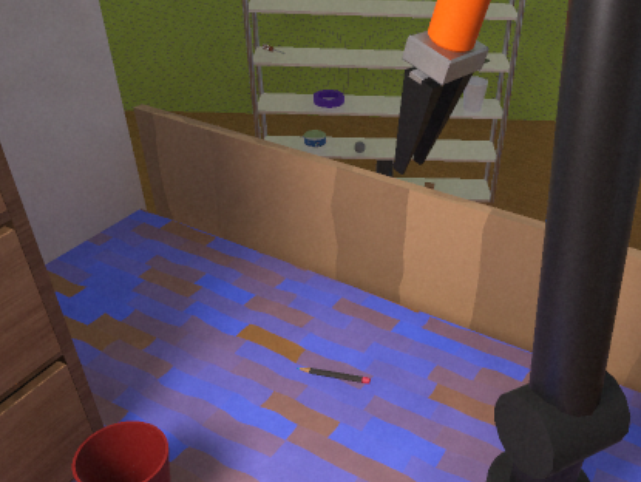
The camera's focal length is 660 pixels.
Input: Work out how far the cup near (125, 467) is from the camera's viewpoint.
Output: About 721 mm
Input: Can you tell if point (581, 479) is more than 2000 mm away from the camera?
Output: No
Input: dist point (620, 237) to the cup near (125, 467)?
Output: About 557 mm
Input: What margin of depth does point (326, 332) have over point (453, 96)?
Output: About 232 mm
